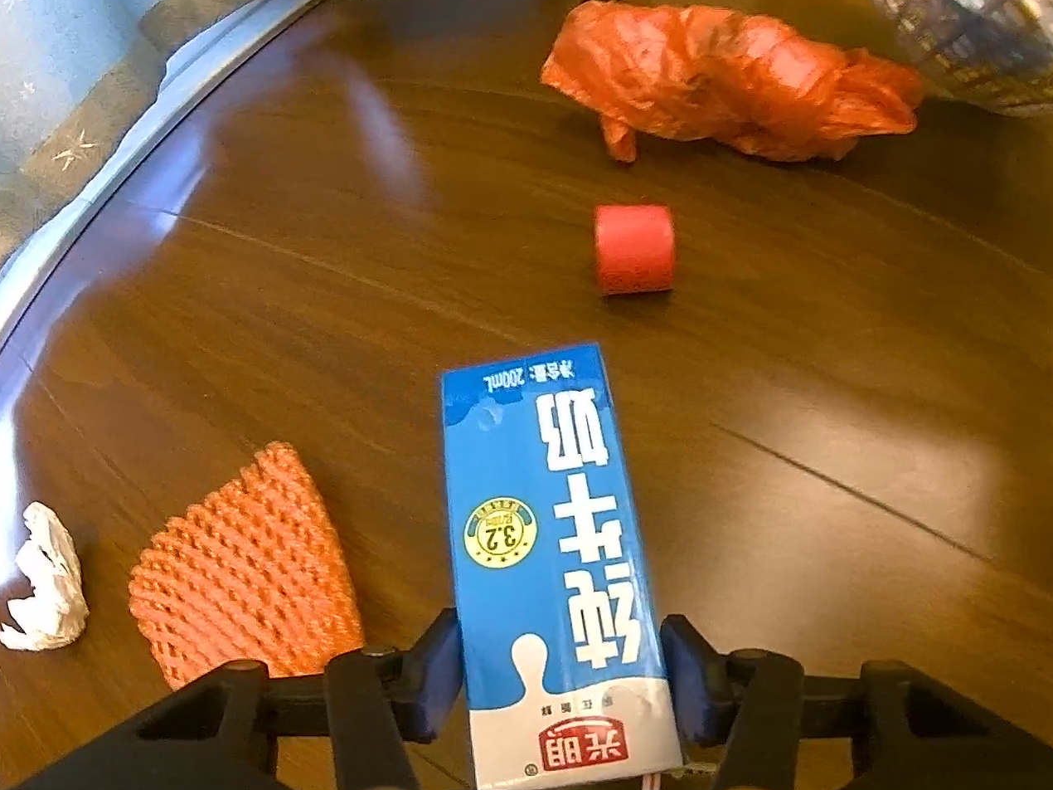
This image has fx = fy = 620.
> To pick up the red cap, how wide is it across (centimetres)?
2.8
> Please compute the straight-line distance between the red cap near (633, 249) and the orange plastic bag near (715, 80). In centimetres, please.
8.9
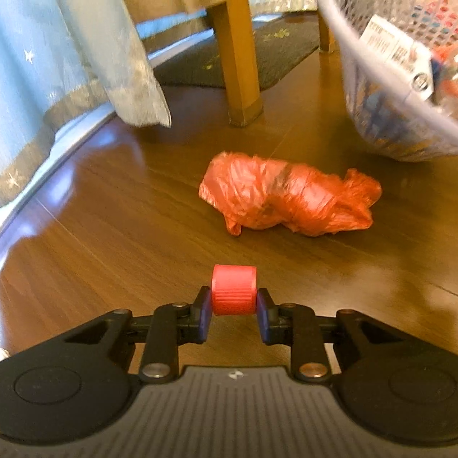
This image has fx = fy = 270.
> To pick up the cap, how wide is it across (centimetres)?
2.5
